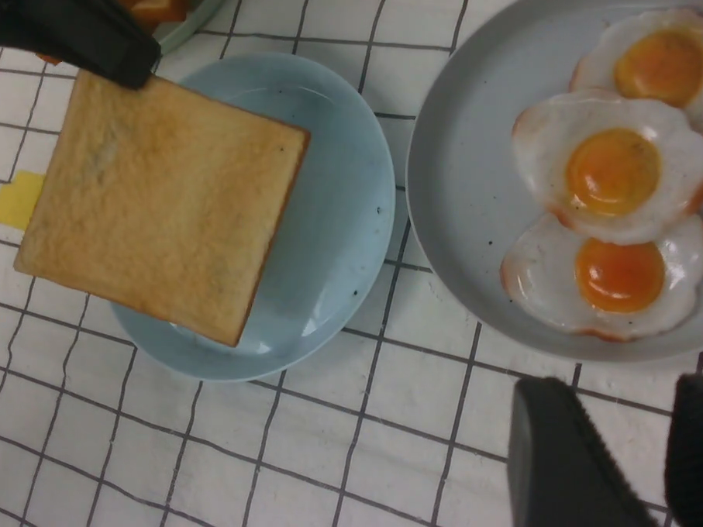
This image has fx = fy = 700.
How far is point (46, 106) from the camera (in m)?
0.50
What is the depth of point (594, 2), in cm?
35.2
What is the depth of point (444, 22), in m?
0.39
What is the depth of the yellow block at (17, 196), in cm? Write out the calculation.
Real size ≈ 3.6 cm
Endpoints: (7, 225), (27, 171)
Size in the image = √((27 − 7)² + (225 − 171)²) = 58 px
Depth = focal length × real size / size in the image = 700 × 3.6 / 58 = 43.4 cm
